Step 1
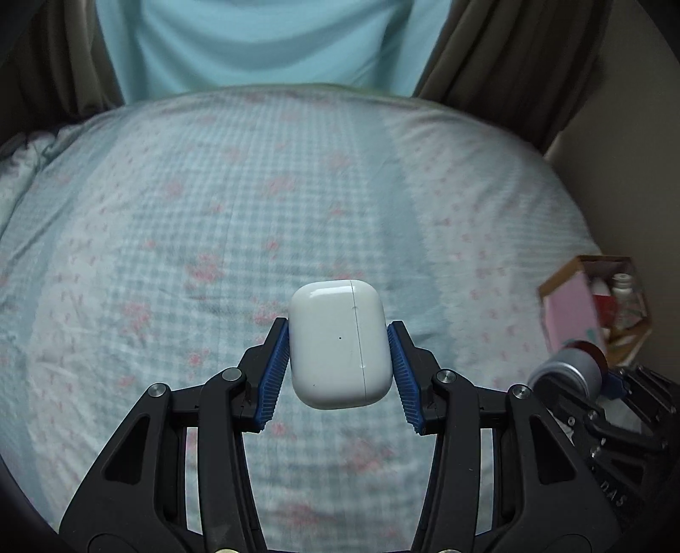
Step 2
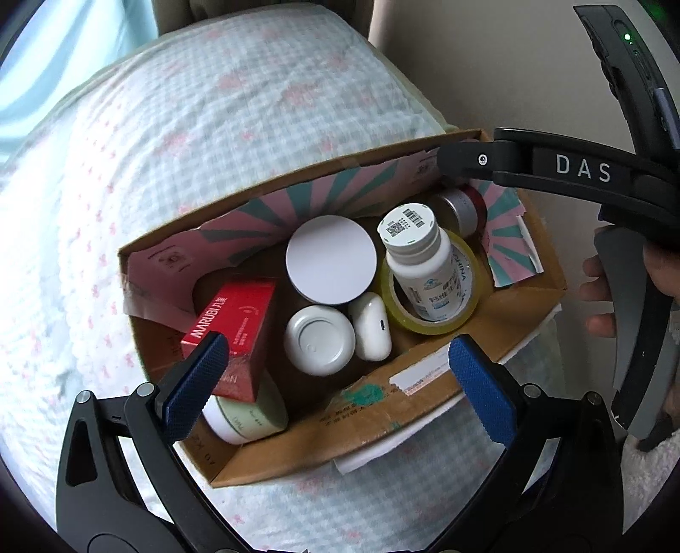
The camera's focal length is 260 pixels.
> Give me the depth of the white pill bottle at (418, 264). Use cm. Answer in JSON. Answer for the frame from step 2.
{"value_cm": 17}
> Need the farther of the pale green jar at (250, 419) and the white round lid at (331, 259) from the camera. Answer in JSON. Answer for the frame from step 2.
{"value": "white round lid"}
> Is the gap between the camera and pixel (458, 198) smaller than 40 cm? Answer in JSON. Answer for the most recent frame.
{"value": true}
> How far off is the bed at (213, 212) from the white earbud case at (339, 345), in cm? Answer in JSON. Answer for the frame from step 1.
{"value_cm": 29}
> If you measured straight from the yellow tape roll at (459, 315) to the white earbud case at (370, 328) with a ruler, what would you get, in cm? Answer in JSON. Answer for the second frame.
{"value_cm": 8}
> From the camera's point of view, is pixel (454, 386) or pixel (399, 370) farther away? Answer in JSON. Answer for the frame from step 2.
{"value": "pixel (399, 370)"}
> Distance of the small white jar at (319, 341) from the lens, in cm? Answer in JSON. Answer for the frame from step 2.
{"value_cm": 19}
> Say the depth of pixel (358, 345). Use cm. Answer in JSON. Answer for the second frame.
{"value_cm": 20}
